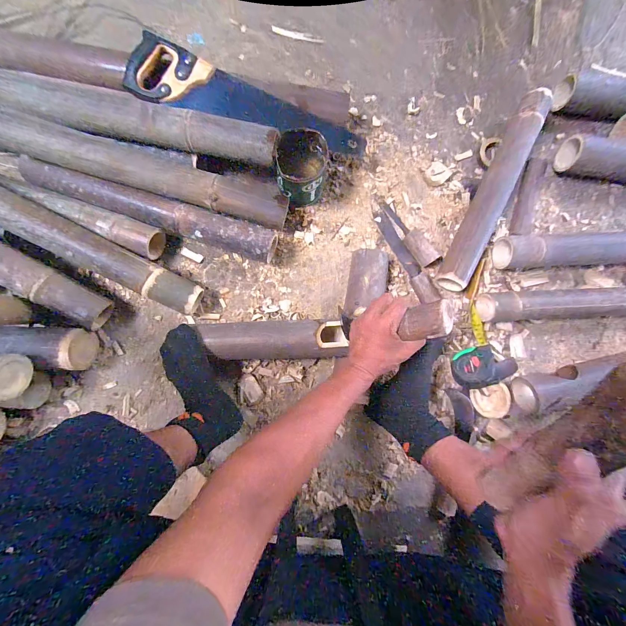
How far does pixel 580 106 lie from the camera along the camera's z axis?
0.630 m

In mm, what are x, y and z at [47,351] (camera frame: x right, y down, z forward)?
(-492, 72, 532)

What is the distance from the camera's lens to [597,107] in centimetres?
62.4

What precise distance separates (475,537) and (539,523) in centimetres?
16.0

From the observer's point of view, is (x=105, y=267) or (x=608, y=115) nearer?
(x=105, y=267)

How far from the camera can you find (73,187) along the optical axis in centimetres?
54.2

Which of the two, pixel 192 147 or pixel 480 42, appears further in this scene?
pixel 480 42

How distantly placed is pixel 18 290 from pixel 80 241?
0.127 meters

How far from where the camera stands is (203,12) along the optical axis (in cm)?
63.2

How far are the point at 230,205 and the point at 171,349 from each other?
29.6cm

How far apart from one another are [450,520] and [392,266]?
52.6cm

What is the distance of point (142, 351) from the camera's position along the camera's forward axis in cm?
58.9

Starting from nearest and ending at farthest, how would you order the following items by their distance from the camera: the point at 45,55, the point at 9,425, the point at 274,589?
the point at 274,589 → the point at 9,425 → the point at 45,55

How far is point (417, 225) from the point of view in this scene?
638mm

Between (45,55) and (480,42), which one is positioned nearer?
(45,55)

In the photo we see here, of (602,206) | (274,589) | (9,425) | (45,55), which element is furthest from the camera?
(602,206)

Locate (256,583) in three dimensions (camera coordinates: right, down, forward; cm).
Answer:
(-8.6, 41.6, 44.0)

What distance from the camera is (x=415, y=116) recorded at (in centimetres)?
65.7

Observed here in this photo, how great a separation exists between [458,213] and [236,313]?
0.536 metres

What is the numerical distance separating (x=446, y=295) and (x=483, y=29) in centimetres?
64.0

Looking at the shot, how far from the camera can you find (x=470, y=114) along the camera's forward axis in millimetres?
665

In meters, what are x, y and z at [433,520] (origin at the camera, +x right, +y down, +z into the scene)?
(0.242, 0.417, 0.576)

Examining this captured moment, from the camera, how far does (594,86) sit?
1.971ft
